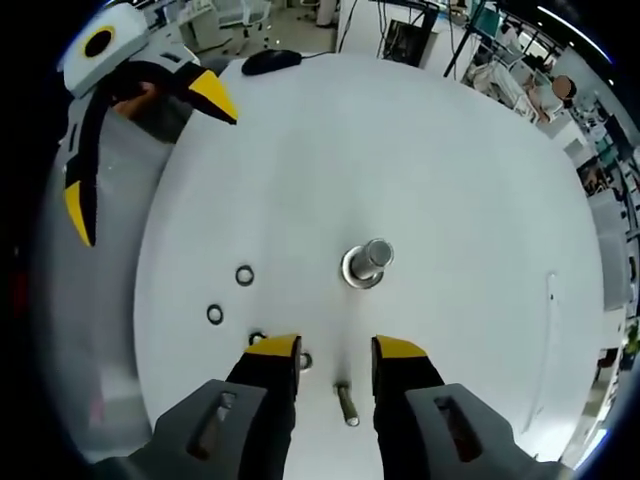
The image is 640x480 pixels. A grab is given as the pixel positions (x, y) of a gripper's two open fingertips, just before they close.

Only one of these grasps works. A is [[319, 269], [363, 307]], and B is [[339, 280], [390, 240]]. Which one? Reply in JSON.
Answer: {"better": "B", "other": "misses"}

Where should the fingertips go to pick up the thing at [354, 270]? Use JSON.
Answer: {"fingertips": [[346, 244], [385, 284]]}

